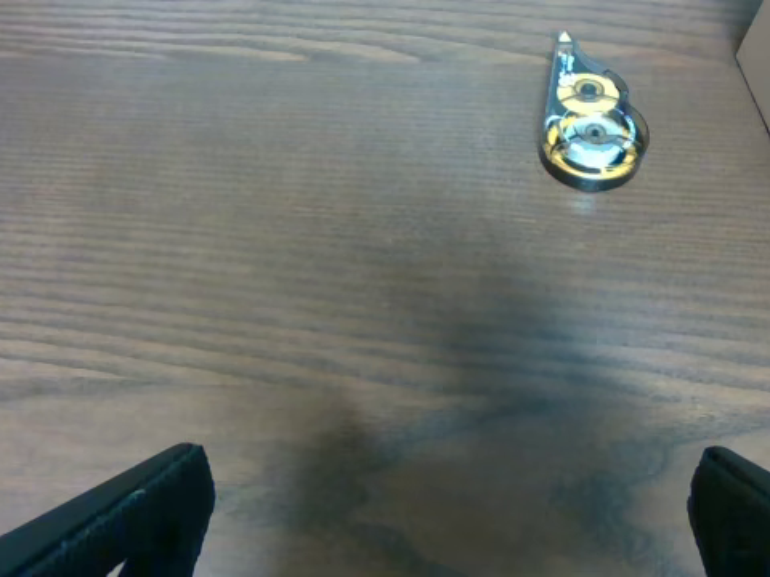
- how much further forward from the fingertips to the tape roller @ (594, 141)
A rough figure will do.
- around 16 centimetres
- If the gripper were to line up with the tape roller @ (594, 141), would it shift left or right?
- right
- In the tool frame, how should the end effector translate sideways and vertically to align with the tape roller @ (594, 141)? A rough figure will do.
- right: 6 centimetres, up: 3 centimetres
